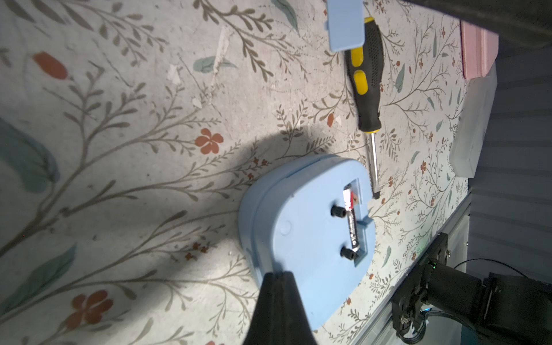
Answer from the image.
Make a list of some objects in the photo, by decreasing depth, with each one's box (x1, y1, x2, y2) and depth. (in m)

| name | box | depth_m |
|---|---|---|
| pink plastic box | [461, 21, 499, 79] | 0.306 |
| black and yellow screwdriver | [345, 17, 384, 199] | 0.149 |
| light blue plastic part | [238, 155, 375, 330] | 0.090 |

